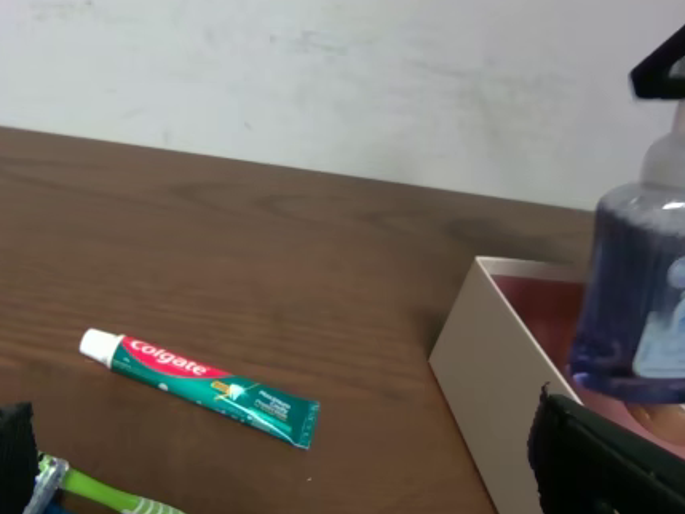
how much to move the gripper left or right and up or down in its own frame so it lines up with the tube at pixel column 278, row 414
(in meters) 0.003 right and 0.147 down
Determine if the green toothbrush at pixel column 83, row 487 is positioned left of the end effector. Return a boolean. true
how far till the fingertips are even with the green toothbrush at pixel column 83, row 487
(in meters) 0.096
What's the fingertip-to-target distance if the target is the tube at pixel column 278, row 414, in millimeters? 211
